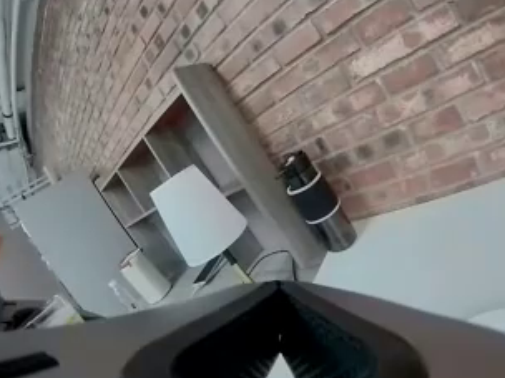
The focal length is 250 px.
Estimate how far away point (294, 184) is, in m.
0.551
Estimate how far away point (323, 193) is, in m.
0.539
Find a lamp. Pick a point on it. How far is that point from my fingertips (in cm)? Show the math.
Where the fingertips would meet: pixel (264, 277), depth ≈ 10.7 cm
Lamp: pixel (203, 224), depth ≈ 46.6 cm
Ahead = object depth - fingertip depth = 46.6 - 10.7 = 35.9 cm
Right of the fingertips ≈ -14.1 cm
Down from the fingertips ≈ 7.3 cm
Total distance = √(ahead² + right² + down²) = √(35.9² + (-14.1)² + 7.3²) = 39.3 cm
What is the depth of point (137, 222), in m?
1.118
